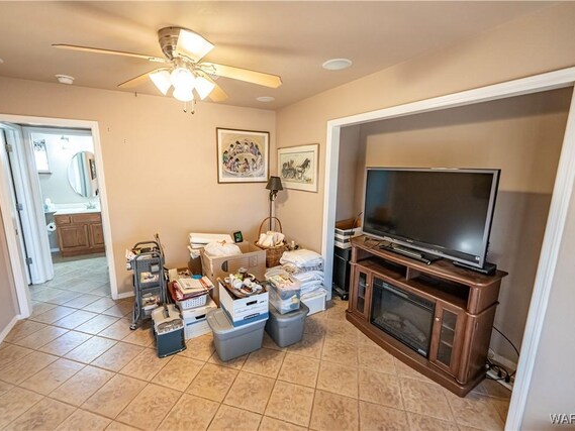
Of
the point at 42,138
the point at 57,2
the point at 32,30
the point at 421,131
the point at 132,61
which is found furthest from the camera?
the point at 42,138

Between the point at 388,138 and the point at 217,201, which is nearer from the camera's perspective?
the point at 388,138

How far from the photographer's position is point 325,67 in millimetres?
2084

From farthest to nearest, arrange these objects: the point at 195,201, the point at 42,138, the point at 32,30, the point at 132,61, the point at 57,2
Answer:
the point at 42,138, the point at 195,201, the point at 132,61, the point at 32,30, the point at 57,2

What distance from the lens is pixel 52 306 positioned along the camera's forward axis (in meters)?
2.91

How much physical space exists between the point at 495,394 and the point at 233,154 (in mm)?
3486

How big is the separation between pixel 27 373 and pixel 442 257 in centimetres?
336

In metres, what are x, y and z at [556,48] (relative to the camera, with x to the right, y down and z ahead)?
(1.36, -0.84, 1.33)

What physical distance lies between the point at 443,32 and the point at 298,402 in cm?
256

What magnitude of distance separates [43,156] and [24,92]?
2.76 metres

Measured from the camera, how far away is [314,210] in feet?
10.2

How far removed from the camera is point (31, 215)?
331 centimetres

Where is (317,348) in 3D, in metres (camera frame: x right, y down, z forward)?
(0.27, 1.21, 2.35)

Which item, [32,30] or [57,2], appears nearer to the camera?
[57,2]

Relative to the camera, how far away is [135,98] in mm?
2863

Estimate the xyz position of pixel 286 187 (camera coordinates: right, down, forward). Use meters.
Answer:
(-0.02, -0.40, 3.60)

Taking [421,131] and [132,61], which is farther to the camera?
[421,131]

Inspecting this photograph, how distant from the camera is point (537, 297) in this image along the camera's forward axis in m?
1.44

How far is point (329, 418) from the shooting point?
5.56 feet

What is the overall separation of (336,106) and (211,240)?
6.75 ft

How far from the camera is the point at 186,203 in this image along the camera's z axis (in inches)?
132

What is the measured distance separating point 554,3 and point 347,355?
102 inches

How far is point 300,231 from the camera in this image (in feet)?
11.2
